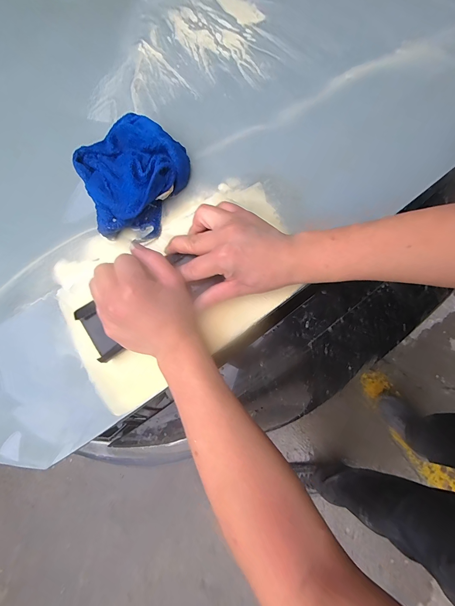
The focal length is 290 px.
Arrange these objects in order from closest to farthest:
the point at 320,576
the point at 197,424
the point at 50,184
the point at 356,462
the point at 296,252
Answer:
1. the point at 320,576
2. the point at 197,424
3. the point at 296,252
4. the point at 50,184
5. the point at 356,462

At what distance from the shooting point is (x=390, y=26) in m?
0.430

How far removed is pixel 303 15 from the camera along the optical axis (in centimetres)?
44.3

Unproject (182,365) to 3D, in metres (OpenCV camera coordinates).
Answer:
(-0.046, 0.064, 0.295)

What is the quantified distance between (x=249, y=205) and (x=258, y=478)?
0.987ft

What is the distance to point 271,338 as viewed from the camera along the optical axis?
45.3 centimetres

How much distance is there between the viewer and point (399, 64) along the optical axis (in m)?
0.415

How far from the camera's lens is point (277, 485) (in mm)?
241

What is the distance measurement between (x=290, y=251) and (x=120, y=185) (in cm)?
21.6

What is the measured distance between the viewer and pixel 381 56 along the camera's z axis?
0.420 metres

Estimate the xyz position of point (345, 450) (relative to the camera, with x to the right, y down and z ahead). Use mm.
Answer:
(468, 584, 1146)

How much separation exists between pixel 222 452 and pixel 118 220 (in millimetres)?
281

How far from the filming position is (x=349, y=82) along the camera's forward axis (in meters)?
0.414

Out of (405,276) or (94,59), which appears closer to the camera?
(405,276)

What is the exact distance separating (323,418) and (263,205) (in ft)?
3.495

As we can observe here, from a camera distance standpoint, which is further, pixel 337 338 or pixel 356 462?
pixel 356 462

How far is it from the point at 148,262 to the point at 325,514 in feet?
4.104

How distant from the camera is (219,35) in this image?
0.440m

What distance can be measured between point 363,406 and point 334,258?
109.3 centimetres

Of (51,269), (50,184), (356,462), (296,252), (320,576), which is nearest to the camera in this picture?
(320,576)

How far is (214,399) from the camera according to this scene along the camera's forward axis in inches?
10.89

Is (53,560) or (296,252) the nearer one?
(296,252)

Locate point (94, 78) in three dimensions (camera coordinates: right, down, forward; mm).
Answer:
(-202, -342, 440)
